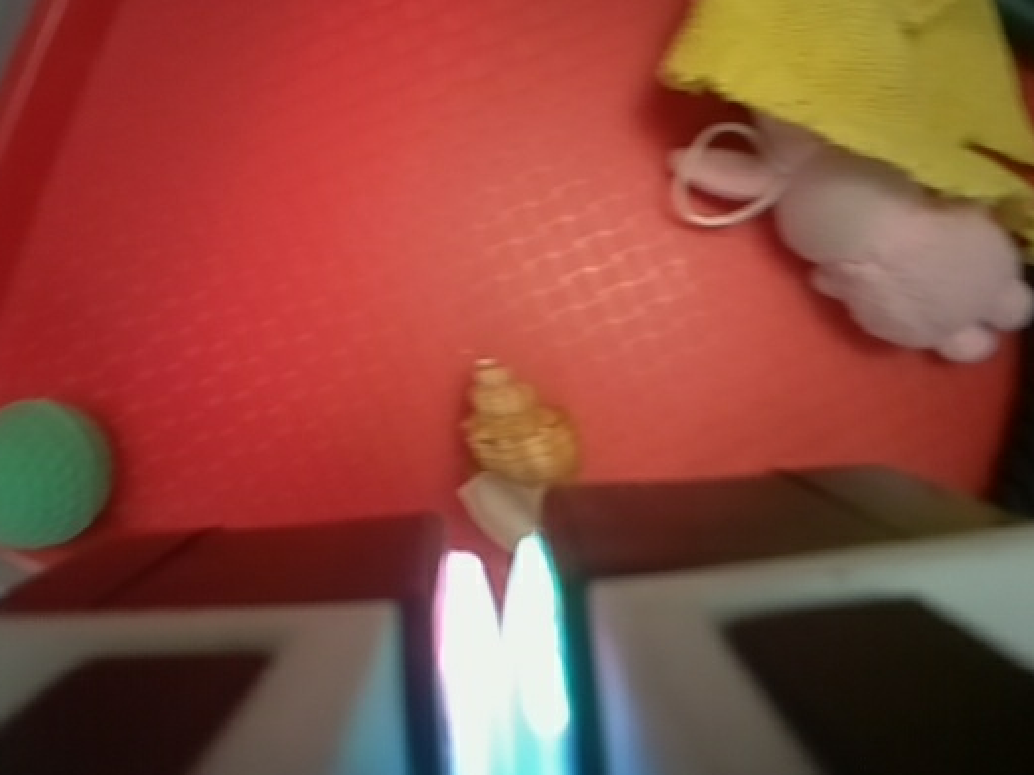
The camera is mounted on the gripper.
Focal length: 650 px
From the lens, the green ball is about sixteen centimetres away.
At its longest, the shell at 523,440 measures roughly three centimetres.
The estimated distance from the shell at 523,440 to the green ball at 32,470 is thirteen centimetres.
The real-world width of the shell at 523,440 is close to two centimetres.
